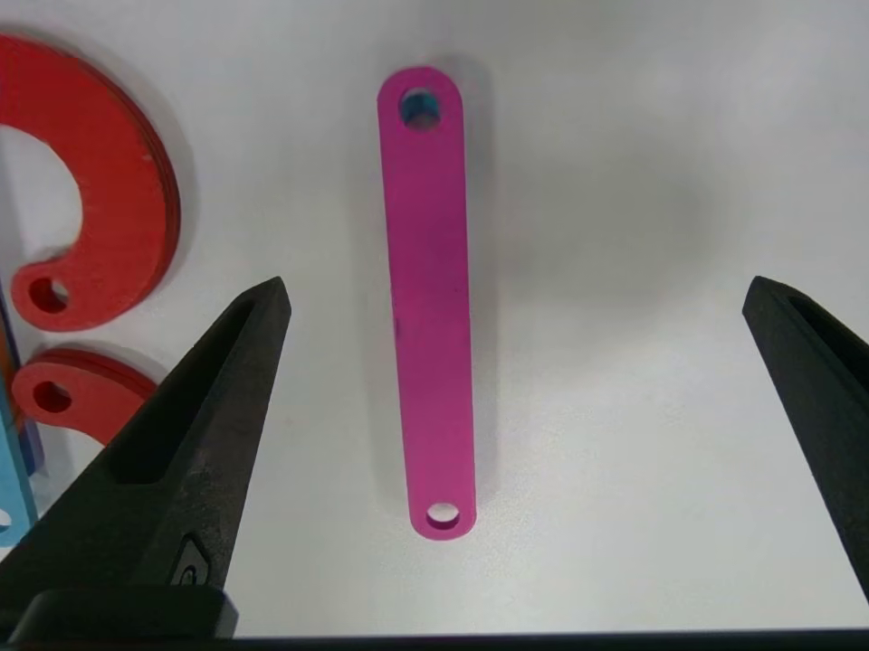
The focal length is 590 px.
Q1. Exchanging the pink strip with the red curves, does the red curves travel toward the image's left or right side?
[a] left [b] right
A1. [b] right

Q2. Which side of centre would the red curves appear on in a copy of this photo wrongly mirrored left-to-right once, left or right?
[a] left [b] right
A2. [b] right

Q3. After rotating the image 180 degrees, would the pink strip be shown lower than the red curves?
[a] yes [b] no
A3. [b] no

